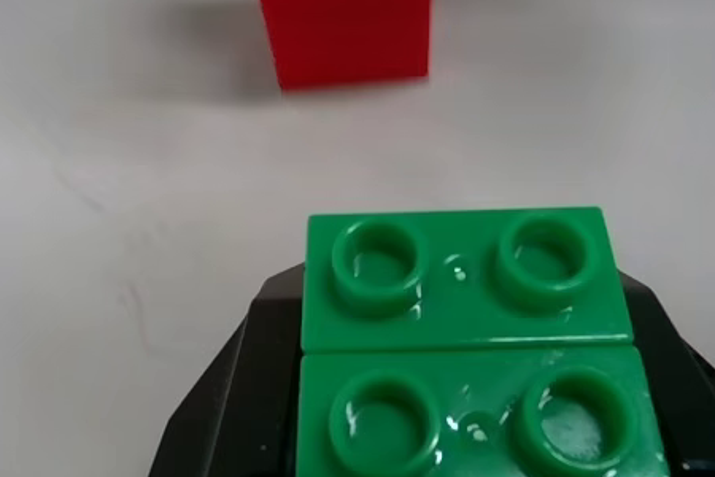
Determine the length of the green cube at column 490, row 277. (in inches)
1.4 inches
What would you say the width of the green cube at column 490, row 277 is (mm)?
16 millimeters
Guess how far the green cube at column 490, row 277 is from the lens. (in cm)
7.0 centimeters
